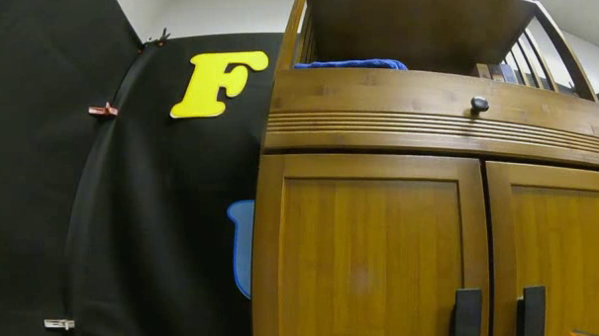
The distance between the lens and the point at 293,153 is 0.408 m.
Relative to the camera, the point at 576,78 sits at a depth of 0.444 m.
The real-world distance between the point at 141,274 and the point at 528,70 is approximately 1.273 m.
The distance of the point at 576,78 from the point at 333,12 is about 0.619 m.
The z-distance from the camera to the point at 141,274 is 0.762 m.
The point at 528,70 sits 0.708 m from the camera.
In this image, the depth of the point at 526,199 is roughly 0.334 m.
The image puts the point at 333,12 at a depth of 0.768 m.
